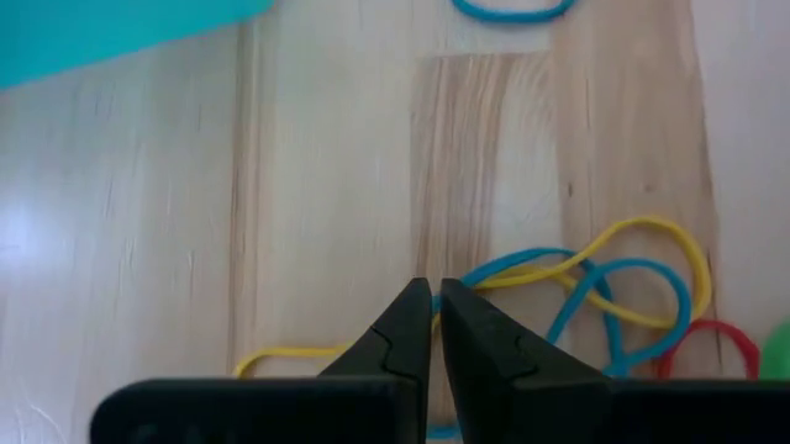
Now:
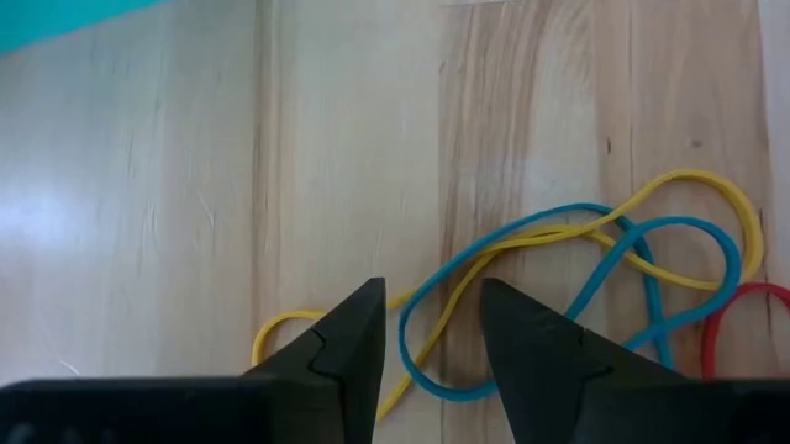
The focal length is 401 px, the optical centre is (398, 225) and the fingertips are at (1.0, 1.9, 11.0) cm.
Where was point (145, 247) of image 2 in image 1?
[121, 287]
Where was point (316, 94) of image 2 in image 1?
[294, 139]
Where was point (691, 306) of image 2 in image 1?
[649, 343]
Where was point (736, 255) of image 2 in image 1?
[687, 295]
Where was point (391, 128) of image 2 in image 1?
[365, 172]
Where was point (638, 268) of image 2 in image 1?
[600, 307]
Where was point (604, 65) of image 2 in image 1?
[563, 115]
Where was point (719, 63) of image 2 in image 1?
[666, 114]
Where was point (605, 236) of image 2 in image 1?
[570, 277]
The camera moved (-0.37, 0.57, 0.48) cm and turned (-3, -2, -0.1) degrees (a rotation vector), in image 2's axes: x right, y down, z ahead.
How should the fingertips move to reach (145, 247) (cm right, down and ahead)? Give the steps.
Match in image 1: (121, 287)
Lens distortion: small
With the camera's turn undone = (121, 287) rotated by (3, 2, 0.1) degrees = (143, 264)
Shift in y = 264 − 247 = 17 px
Pixels from centre = 264 − 225 = 39 px
Depth = (focal length × move down − pixels from centre × move ahead) / shift = (401 × 0.57 − 39 × 0.48) / 17 = (228.57 − 18.72) / 17 = 209.85 / 17 = 12.3 cm
Right of the camera = (x − centre x) × depth / focal length = (145 − 398) × 12.3 / 401 = -7.8 cm
Down from the camera = (y − centre y) × depth / focal length = (247 − 225) × 12.3 / 401 = 0.7 cm
From the fingertips = (right, down, depth) − fingertips = (-7.8, 0.7, 12.3) − (1.0, 1.9, 11.0) = (-8.8, -1.2, 1.3) cm
If I closed now, would that point be between the fingertips? no
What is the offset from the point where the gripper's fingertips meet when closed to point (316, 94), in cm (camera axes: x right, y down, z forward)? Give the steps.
Match in image 1: (294, 139)
Lens distortion: small
With the camera's turn undone = (294, 139) rotated by (3, 2, 0.1) degrees = (308, 117)
Shift in y = 117 − 94 = 23 px
Pixels from centre = 117 − 225 = -108 px
Depth = (focal length × move down − pixels from centre × move ahead) / shift = (401 × 0.57 − (-108) × 0.48) / 23 = (228.57 − (-51.84)) / 23 = 280.41 / 23 = 12.2 cm
Right of the camera = (x − centre x) × depth / focal length = (316 − 398) × 12.2 / 401 = -2.5 cm
Down from the camera = (y − centre y) × depth / focal length = (94 − 225) × 12.2 / 401 = -4.0 cm
From the fingertips = (right, down, depth) − fingertips = (-2.5, -4.0, 12.2) − (1.0, 1.9, 11.0) = (-3.5, -5.9, 1.2) cm
If I closed now, would that point be between the fingertips? no
